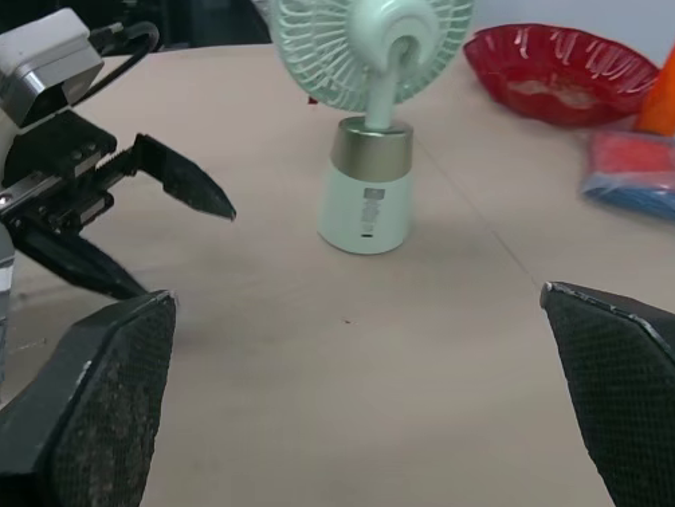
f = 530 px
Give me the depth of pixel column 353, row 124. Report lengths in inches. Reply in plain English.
The range from the camera to pixel column 353, row 124 is 15.2 inches.
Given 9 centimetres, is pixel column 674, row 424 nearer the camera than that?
Yes
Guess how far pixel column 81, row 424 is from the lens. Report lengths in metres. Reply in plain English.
Along the camera's viewing axis, pixel column 81, row 424 is 0.061 metres out.
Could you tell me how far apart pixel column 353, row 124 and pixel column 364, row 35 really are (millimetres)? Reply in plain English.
As the crow flies, pixel column 353, row 124 to pixel column 364, row 35 is 75 millimetres.
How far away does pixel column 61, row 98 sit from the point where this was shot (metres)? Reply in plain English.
Along the camera's viewing axis, pixel column 61, row 98 is 0.248 metres out.
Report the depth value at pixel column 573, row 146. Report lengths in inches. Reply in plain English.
In camera coordinates, pixel column 573, row 146 has a depth of 22.8 inches.
